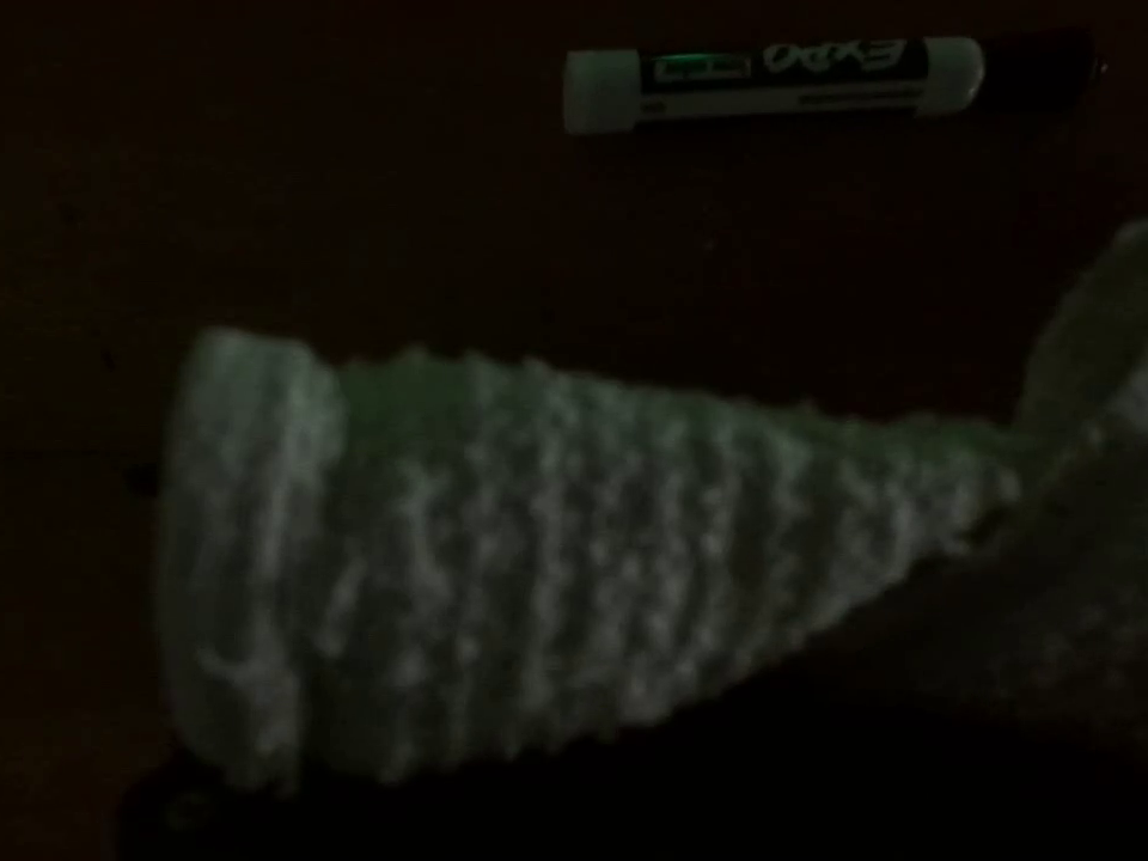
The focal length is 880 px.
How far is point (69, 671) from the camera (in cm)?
24.2
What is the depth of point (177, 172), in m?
0.221
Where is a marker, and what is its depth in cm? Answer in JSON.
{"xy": [780, 81], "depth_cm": 18.7}
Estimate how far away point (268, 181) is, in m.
0.220
